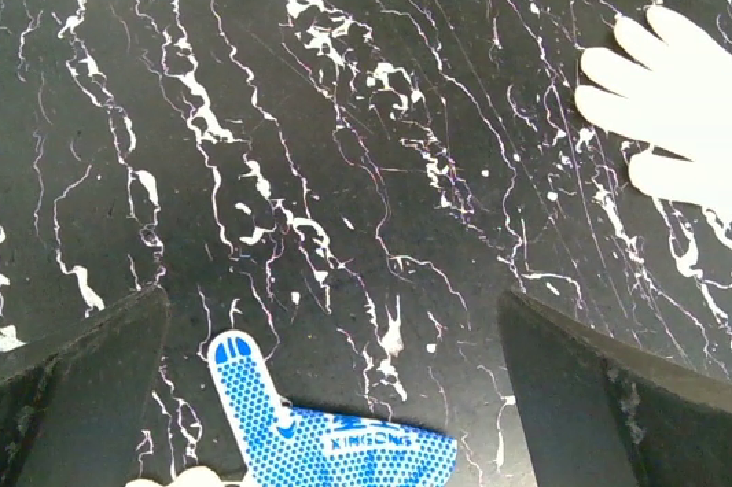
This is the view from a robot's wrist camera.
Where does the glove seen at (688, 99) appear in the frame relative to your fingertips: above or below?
above

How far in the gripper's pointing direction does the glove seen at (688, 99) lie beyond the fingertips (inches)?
about 9.7 in

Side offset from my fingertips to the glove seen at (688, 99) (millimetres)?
258 mm right

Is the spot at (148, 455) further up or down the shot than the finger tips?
down

